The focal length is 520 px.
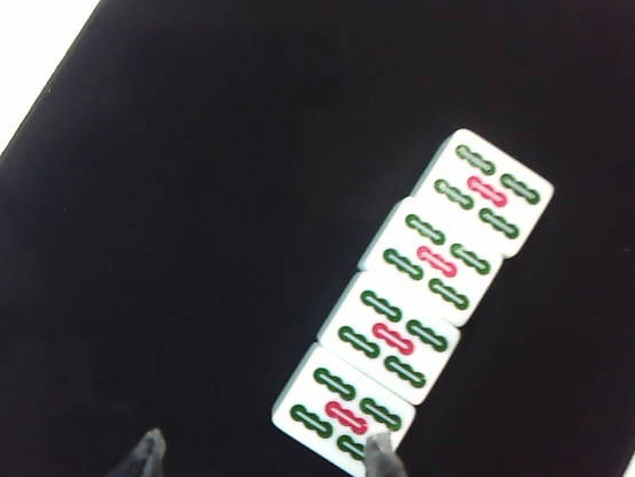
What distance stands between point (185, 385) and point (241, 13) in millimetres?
156

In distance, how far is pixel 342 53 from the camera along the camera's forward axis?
0.739 ft

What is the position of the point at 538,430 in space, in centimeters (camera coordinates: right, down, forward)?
(9.2, 7.9, 21.6)

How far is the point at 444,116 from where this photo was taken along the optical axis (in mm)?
226

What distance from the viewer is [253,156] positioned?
218mm

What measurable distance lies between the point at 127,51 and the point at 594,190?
206 millimetres

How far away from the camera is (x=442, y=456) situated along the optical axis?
212 mm

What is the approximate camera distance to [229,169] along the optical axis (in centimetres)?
21.7

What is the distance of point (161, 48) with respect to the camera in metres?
0.220

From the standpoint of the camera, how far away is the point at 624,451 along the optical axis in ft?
0.719

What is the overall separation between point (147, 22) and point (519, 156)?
0.546ft

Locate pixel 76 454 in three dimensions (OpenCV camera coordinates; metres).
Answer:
(-0.094, 0.084, 0.202)

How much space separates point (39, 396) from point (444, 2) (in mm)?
233

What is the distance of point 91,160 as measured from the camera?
0.213 m

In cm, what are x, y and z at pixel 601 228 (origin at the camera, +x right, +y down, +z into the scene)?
(12.1, -0.4, 22.6)

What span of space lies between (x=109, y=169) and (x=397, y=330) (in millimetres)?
131

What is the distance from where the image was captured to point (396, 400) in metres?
0.191

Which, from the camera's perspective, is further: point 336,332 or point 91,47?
point 91,47

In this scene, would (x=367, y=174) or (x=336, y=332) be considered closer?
(x=336, y=332)

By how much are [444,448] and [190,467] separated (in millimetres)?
103
